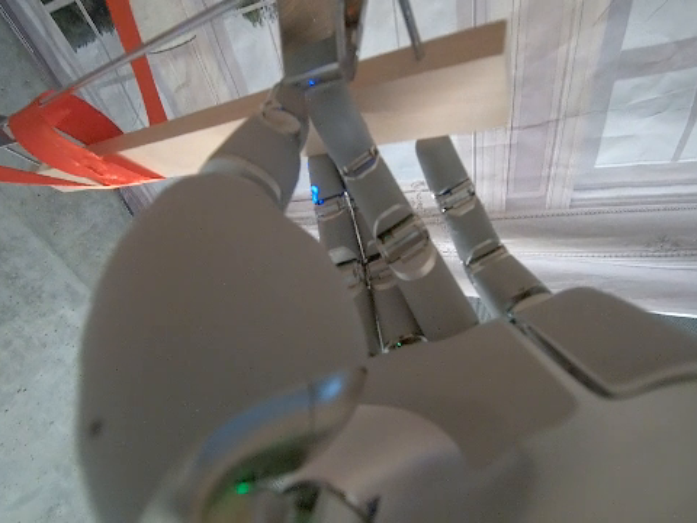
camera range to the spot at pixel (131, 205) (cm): 87.8
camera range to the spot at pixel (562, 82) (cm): 43.6
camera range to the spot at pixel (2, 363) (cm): 65.5
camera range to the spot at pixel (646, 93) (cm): 41.8
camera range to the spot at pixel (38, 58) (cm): 66.8
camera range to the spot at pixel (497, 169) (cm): 52.9
